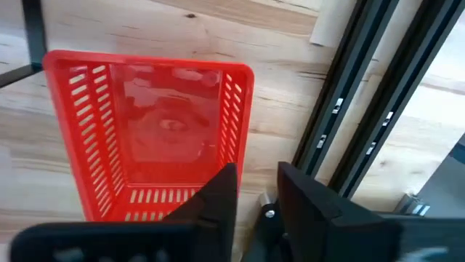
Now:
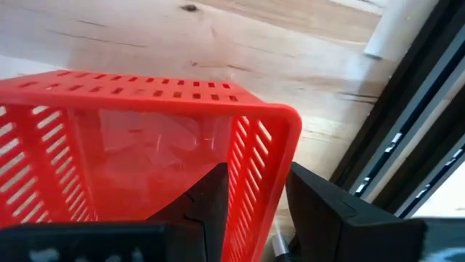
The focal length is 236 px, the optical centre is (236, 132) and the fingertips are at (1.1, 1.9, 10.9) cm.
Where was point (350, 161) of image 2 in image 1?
[311, 123]
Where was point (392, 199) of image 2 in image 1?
[350, 155]
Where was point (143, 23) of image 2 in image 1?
[162, 26]
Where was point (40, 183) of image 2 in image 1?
[97, 128]
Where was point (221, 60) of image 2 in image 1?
[212, 49]
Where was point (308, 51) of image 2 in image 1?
[270, 42]
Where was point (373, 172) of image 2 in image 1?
[327, 131]
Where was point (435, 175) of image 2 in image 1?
[377, 134]
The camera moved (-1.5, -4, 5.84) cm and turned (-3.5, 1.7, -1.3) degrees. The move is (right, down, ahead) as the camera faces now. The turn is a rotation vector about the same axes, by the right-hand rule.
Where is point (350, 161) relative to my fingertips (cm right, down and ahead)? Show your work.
Match in image 1: (311, 123)
Lens distortion: small
With the camera's turn undone = (311, 123) rotated by (3.5, -1.7, 1.3) degrees = (304, 110)
Disparity in y = 110 - 161 = -51 px
Pixels from centre = 110 - 132 = -22 px
Depth = (focal length * move down - pixels from centre * move ahead) / disparity = (236 * (-4) - (-22) * 5.84) / (-51) = (-944 - (-128.48)) / (-51) = -815.52 / (-51) = 16.0 cm
Right of the camera = (x - centre x) * depth / focal length = (350 - 236) * 16.0 / 236 = 7.7 cm
Down from the camera = (y - centre y) * depth / focal length = (161 - 132) * 16.0 / 236 = 2.0 cm
From the fingertips = (right, down, depth) - fingertips = (7.7, 2.0, 16.0) - (1.1, 1.9, 10.9) = (6.6, 0.1, 5.1) cm
Would closing now pinch that exact spot? no
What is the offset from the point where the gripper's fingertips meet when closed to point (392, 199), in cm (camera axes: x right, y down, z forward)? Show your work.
Match in image 1: (350, 155)
Lens distortion: small
With the camera's turn undone = (350, 155) rotated by (3.5, -1.7, 1.3) degrees = (341, 143)
Disparity in y = 143 - 199 = -56 px
Pixels from centre = 143 - 132 = 11 px
Depth = (focal length * move down - pixels from centre * move ahead) / disparity = (236 * (-4) - 11 * 5.84) / (-56) = (-944 - 64.24) / (-56) = -1008.24 / (-56) = 18.0 cm
Right of the camera ~ 12.1 cm
Down from the camera ~ 5.2 cm
From the fingertips = (right, down, depth) - fingertips = (12.1, 5.2, 18.0) - (1.1, 1.9, 10.9) = (11.0, 3.3, 7.1) cm
Would closing now pinch that exact spot? no
